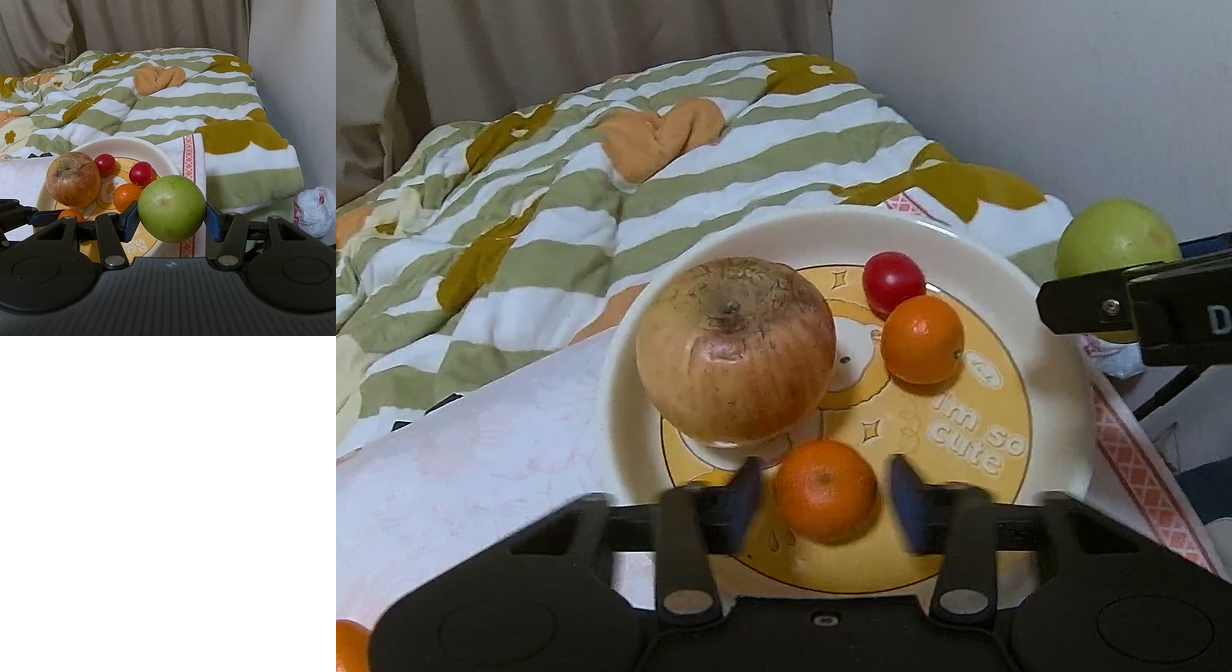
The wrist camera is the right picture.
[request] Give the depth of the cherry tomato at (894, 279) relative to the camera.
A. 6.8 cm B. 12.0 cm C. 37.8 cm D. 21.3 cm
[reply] D
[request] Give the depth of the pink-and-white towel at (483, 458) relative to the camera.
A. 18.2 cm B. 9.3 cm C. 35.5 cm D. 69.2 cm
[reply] A
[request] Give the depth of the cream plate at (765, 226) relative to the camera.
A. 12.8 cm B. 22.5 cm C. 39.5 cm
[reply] B
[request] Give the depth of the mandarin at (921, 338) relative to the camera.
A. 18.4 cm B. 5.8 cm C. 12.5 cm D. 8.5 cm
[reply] A
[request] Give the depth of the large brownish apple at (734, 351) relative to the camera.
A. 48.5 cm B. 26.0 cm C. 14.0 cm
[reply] C
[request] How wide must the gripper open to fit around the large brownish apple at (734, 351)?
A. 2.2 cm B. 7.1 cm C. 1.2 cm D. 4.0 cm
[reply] B
